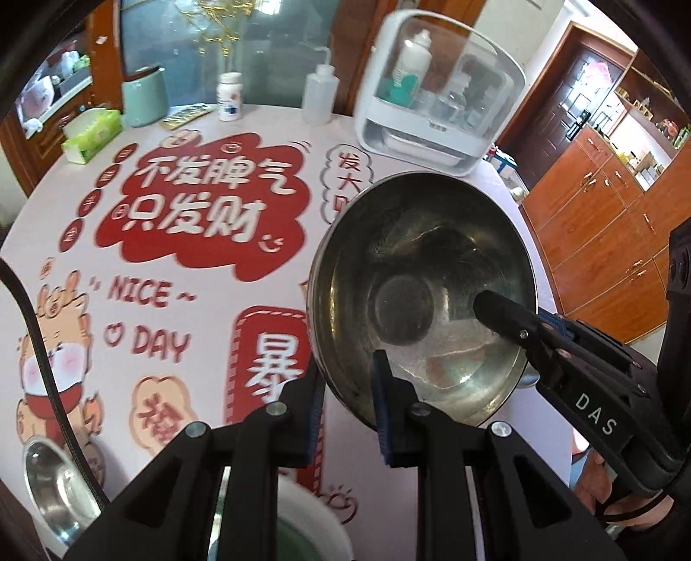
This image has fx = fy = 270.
Q1. Is pixel (174, 308) less than 0.15 meters out from the lens? (Y/N)
A1. N.

Q2. Is pixel (225, 184) less than 0.1 meters out from the lens? (Y/N)
A2. N.

Q3. Camera-to-pixel (235, 368) range? I need it in meters.
A3. Approx. 0.237 meters.

Q4. depth from camera for pixel (545, 247)
I need it in meters.
A4. Approx. 1.535 meters.

